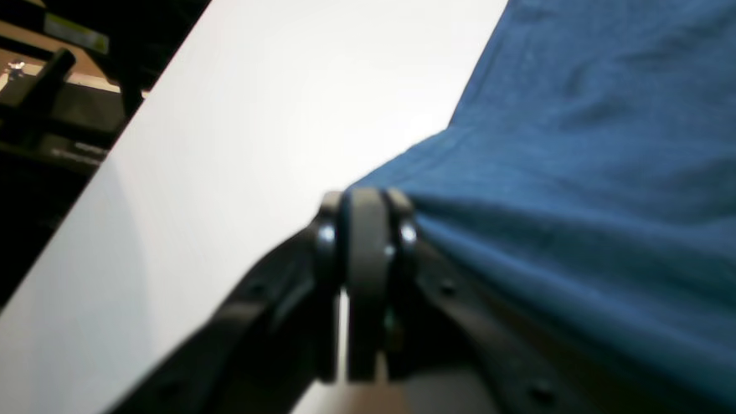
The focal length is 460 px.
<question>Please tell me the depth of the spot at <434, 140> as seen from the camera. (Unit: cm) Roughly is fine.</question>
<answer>around 25 cm</answer>
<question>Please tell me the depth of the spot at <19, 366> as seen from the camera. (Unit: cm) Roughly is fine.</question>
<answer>around 24 cm</answer>
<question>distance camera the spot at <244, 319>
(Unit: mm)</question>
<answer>around 74 mm</answer>
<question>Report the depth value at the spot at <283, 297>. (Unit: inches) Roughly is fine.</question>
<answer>around 3 in</answer>
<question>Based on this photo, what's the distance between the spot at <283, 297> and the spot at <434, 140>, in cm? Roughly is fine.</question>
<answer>around 18 cm</answer>
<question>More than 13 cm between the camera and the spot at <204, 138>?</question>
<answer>yes</answer>
